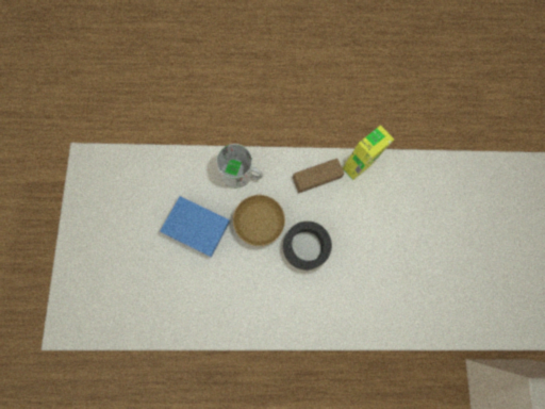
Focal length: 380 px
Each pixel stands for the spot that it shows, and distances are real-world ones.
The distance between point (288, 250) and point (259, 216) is 0.122 metres.
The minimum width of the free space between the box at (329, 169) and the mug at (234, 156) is 0.078 metres.
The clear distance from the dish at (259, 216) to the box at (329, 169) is 0.064 metres.
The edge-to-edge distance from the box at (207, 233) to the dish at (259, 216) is 0.010 metres.
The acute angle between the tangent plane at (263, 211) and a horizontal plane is 1°.
